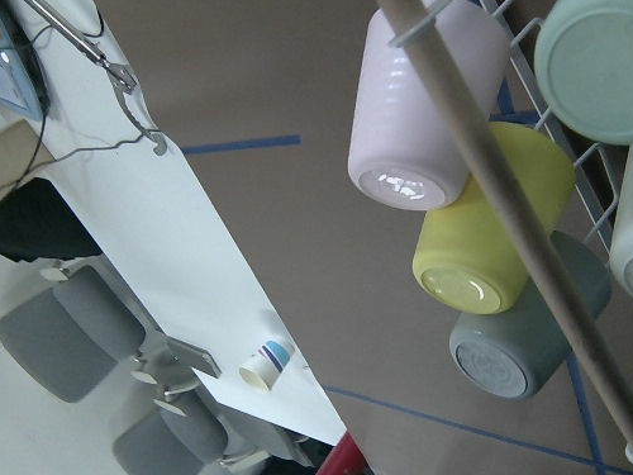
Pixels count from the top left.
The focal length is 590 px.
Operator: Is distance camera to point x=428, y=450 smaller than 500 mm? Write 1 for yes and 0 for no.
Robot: 0
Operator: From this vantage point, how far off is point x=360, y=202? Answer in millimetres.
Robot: about 557 mm
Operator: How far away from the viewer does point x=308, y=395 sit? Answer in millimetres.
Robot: about 1187 mm
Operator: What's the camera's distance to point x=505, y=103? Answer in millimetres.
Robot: about 401 mm
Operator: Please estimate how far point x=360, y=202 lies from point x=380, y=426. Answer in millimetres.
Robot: about 421 mm
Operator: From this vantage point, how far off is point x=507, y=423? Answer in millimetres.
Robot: about 644 mm
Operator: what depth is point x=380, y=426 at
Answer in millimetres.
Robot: about 840 mm
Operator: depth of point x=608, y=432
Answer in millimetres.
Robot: about 552 mm
